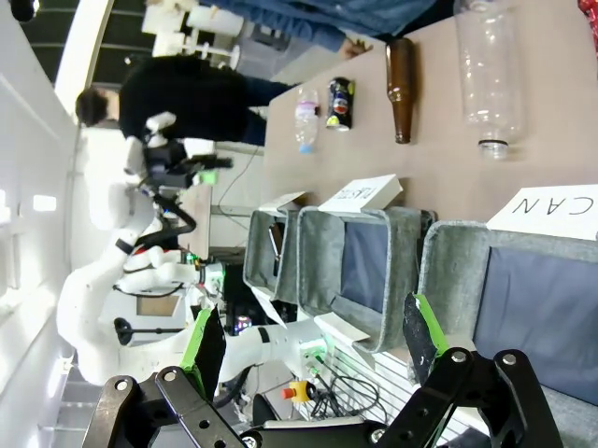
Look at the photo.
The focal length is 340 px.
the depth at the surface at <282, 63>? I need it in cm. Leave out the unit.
309.9
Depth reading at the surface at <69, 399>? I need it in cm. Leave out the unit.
322.4
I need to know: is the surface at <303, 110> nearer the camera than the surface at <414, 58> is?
no
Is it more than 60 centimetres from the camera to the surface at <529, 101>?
no
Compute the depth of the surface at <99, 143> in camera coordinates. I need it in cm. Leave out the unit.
518.6
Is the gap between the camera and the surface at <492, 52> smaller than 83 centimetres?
yes
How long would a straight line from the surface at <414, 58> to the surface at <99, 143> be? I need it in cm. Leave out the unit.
610.9
